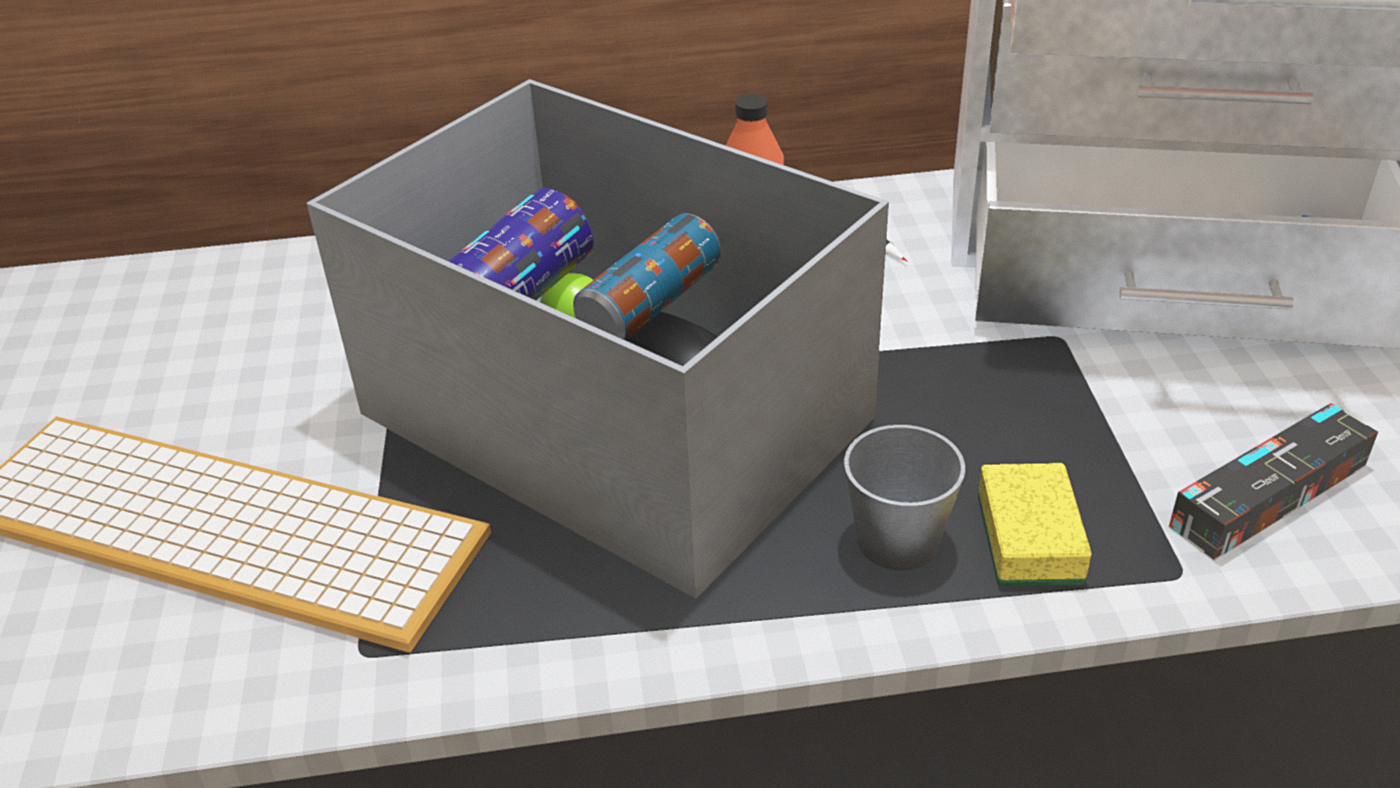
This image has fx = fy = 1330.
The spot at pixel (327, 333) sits 129.5 cm from the camera.
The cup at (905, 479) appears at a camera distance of 105.5 cm.
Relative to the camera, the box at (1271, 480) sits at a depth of 103.7 cm.
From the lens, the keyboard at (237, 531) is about 106.1 cm away.
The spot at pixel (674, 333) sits 116.8 cm from the camera.
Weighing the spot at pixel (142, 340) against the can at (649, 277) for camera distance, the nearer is the can at (649, 277).
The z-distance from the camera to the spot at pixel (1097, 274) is 119.6 cm.
